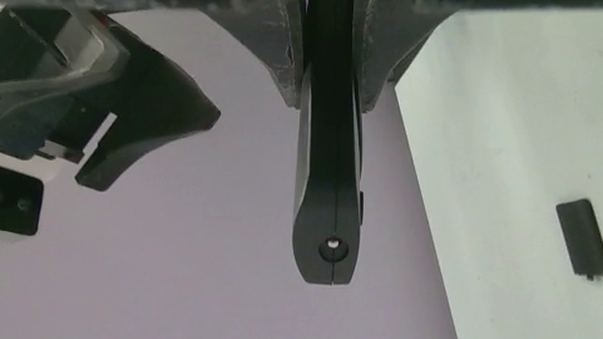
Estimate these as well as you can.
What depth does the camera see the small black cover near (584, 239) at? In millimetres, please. About 362 mm.
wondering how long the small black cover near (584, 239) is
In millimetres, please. About 60 mm.
